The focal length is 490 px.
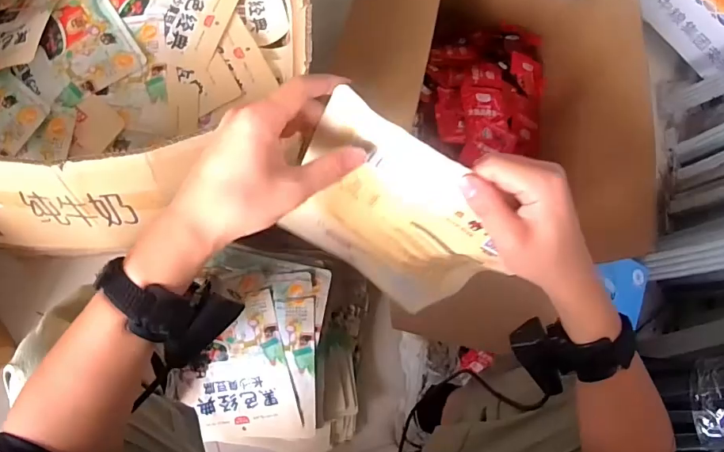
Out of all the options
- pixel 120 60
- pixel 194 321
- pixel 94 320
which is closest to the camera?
pixel 94 320

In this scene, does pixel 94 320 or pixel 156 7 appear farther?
pixel 156 7

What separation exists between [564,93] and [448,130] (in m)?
0.220

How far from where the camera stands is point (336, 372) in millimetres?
824

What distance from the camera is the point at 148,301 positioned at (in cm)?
27.1

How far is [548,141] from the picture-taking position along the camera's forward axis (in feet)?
2.718

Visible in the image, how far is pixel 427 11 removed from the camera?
2.357 ft

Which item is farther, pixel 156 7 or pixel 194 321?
pixel 156 7

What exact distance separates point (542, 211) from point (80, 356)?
310 mm

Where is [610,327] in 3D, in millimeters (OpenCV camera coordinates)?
(190, 84, 334)

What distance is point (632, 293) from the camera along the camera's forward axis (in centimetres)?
84.3

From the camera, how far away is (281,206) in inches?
11.79

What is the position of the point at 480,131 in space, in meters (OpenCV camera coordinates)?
(0.205, -0.156, 0.804)

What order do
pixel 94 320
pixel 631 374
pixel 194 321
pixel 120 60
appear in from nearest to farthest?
pixel 94 320
pixel 194 321
pixel 631 374
pixel 120 60

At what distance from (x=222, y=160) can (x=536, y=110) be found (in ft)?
2.530

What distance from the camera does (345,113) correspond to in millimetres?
330

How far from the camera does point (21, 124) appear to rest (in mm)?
563

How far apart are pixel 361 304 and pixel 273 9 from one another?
535 mm

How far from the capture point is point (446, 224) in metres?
0.367

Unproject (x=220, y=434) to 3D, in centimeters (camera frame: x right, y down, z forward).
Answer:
(-23.1, 36.9, 76.4)

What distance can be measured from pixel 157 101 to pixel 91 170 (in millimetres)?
272

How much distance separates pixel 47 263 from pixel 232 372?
420 mm

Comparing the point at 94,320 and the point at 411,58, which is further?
the point at 411,58
